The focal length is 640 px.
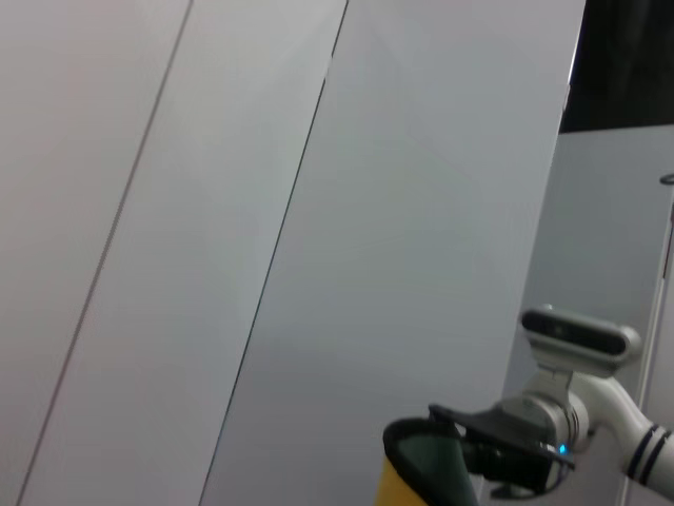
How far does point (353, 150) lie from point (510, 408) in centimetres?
63.3

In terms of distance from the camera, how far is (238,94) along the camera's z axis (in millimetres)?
845

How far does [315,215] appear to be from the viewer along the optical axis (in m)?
1.03

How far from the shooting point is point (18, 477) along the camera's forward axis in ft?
1.94

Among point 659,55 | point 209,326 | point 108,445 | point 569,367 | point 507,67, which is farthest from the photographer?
point 659,55

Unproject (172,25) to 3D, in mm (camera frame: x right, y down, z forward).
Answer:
(-169, -247, 690)

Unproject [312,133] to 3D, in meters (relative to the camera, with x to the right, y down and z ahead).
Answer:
(-0.030, -0.206, 1.069)

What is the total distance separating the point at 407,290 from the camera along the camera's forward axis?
3.158ft

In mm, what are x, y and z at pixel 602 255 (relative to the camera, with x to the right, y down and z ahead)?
(595, -2, 1413)

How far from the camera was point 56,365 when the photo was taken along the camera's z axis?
2.026ft

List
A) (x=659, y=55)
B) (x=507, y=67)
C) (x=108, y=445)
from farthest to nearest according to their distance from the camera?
(x=659, y=55) > (x=507, y=67) > (x=108, y=445)

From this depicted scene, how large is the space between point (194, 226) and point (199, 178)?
0.06 metres

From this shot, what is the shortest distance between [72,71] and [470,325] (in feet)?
2.03

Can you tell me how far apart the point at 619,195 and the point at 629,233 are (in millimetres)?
97

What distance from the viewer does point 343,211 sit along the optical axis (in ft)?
3.35

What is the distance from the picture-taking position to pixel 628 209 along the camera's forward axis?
141.0cm

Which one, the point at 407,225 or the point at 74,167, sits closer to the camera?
the point at 74,167

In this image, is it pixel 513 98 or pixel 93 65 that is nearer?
pixel 93 65

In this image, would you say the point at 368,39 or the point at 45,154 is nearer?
the point at 45,154

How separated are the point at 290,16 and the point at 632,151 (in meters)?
0.91

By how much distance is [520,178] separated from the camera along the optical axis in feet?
3.18

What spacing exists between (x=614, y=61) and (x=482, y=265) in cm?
355.1

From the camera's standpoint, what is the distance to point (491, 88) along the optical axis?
101.8cm
